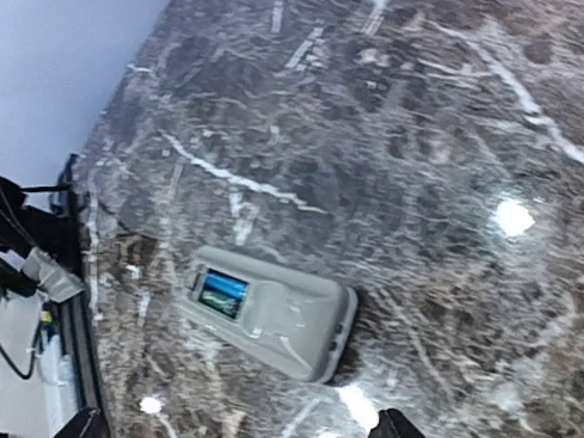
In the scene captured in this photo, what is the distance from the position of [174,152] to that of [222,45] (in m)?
0.12

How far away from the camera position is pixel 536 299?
6.31 inches

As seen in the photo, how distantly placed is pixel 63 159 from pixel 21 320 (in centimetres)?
27.8

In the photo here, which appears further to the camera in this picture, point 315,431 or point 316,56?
point 316,56

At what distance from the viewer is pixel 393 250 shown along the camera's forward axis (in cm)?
21.7

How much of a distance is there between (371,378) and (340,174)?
0.11m

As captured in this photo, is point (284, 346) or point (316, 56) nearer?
point (284, 346)

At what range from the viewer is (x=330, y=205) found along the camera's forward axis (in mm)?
257

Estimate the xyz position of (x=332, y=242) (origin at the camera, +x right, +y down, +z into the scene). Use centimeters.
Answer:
(2.1, 1.2, 24.8)

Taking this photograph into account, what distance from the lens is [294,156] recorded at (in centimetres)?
29.6

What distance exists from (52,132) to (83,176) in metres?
0.14

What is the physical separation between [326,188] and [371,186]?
0.03 metres

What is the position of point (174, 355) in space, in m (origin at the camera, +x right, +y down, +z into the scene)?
(-0.079, 0.095, 0.316)

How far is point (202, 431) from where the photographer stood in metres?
0.27

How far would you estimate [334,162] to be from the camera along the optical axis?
267mm

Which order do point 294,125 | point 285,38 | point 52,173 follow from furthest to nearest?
point 52,173
point 285,38
point 294,125

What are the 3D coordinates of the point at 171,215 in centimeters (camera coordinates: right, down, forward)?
(-9.9, -0.3, 39.0)

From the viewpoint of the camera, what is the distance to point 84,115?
712mm

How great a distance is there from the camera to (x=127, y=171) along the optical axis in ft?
1.66

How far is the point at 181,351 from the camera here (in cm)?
31.1

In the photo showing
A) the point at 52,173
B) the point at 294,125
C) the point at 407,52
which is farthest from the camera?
the point at 52,173

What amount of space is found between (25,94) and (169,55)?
0.947 feet

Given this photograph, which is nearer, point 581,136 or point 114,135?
point 581,136
